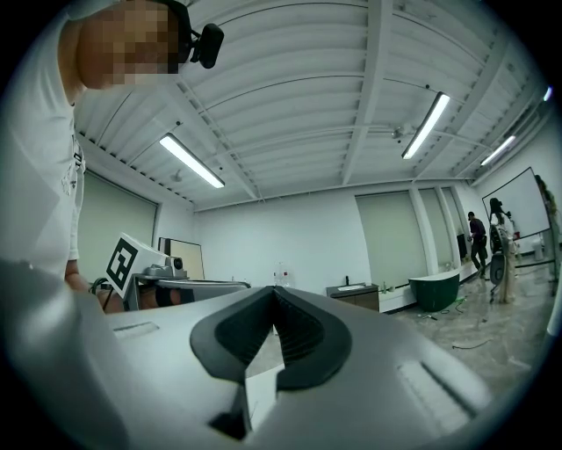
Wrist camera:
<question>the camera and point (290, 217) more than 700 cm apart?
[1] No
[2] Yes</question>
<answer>[1]</answer>
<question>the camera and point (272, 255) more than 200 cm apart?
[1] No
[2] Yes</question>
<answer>[2]</answer>
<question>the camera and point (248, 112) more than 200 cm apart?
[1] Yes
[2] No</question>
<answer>[2]</answer>
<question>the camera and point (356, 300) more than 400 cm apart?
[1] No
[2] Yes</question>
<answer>[1]</answer>
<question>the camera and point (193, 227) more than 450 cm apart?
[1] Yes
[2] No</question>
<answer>[2]</answer>
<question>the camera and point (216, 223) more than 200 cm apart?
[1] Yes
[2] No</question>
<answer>[1]</answer>
